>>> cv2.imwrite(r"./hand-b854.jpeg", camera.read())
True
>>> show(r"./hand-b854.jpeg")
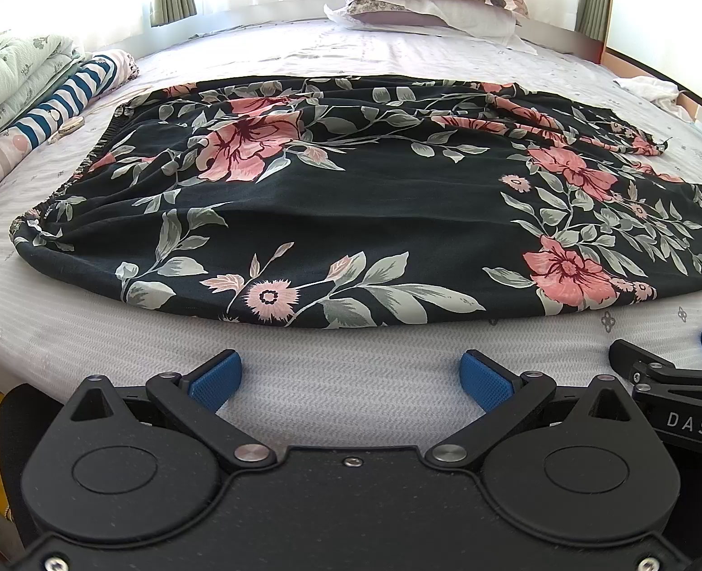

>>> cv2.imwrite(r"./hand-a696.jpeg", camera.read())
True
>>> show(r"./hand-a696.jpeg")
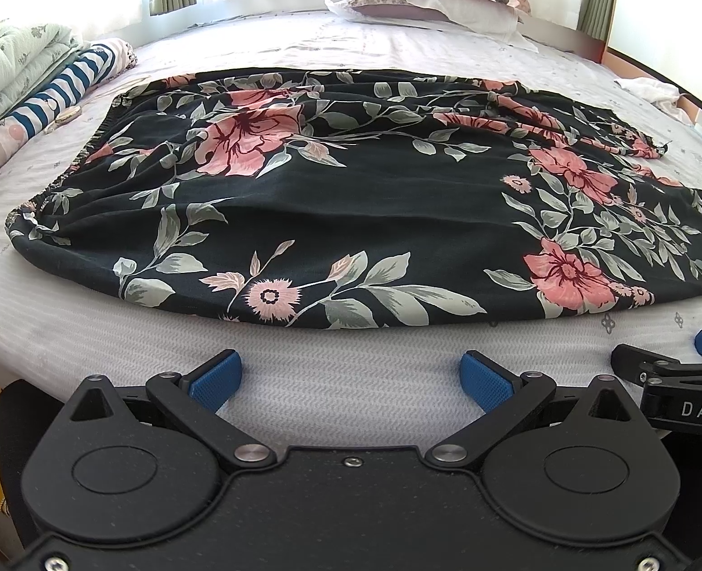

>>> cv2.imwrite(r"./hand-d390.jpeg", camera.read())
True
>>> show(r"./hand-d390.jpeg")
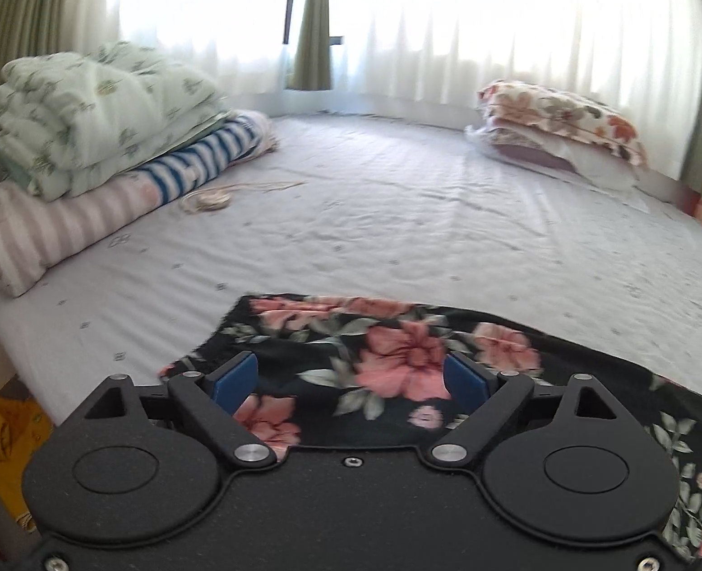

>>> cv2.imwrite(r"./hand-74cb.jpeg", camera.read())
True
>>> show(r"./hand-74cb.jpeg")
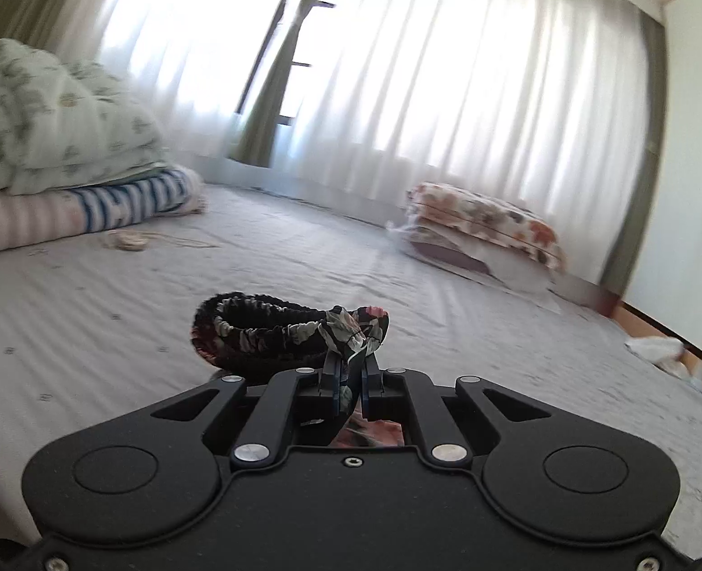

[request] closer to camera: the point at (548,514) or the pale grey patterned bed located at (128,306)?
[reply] The point at (548,514)
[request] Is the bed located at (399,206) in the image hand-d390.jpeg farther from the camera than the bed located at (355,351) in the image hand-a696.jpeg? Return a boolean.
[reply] True
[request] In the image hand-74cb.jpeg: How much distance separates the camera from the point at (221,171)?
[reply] About 1690 millimeters
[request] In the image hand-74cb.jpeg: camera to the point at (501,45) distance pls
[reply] About 1380 millimeters
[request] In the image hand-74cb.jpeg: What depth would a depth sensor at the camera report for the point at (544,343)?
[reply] About 778 millimeters
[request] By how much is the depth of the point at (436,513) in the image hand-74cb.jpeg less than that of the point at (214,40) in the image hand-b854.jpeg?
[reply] 1010 millimeters
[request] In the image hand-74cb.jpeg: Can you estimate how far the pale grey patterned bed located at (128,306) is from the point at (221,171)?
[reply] About 1536 millimeters
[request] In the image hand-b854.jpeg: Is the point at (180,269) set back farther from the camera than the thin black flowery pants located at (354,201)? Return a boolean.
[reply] False
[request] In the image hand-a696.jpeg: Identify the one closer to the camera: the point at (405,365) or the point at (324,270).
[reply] The point at (405,365)
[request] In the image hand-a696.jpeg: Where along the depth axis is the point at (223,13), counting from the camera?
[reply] About 1243 millimeters
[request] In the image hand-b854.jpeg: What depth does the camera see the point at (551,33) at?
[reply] About 1162 millimeters
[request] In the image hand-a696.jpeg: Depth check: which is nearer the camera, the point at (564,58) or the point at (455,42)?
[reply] The point at (455,42)
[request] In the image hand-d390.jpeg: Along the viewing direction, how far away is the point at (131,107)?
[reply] About 399 millimeters
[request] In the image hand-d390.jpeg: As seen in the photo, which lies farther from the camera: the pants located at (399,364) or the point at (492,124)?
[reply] The point at (492,124)
